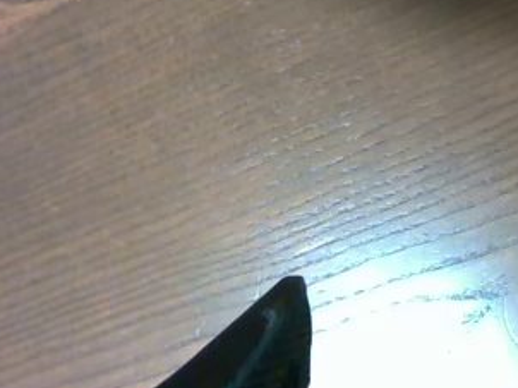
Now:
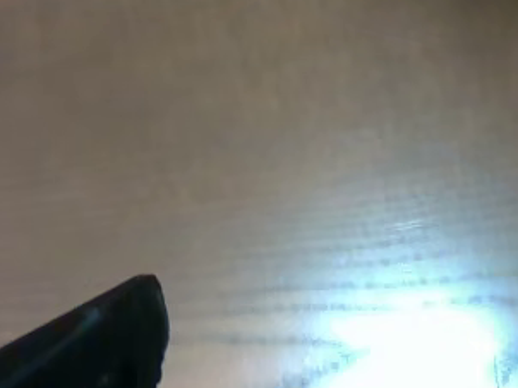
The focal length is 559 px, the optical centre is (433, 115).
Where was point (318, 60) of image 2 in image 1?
[188, 101]
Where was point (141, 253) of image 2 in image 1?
[44, 336]
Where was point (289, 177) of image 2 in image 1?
[183, 224]
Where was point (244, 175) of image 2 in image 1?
[137, 232]
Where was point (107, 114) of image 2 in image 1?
out of view
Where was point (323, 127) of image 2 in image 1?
[207, 166]
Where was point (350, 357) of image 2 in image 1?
out of view
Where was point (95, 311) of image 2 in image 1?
on the gripper
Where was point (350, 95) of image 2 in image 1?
[228, 128]
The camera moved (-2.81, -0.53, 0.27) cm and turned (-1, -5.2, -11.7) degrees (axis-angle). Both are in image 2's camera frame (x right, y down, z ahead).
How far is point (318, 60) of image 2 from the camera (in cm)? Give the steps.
Match in image 1: (188, 101)
Lens distortion: small
Corrected for the turn = (188, 101) rotated by (1, 5.2, 11.7) degrees = (254, 49)
Disparity in x = 254 − 318 = -64 px
Pixels from centre = 254 − 433 = -179 px
Depth = (focal length × move right − pixels from centre × move ahead) / disparity = (559 × (-2.81) − (-179) × 0.27) / (-64) = (-1570.79 − (-48.33)) / (-64) = -1522.46 / (-64) = 23.8 cm
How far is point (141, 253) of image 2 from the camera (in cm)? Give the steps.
Match in image 1: (44, 336)
Lens distortion: too large to triangulate
Depth ≈ 24.8 cm
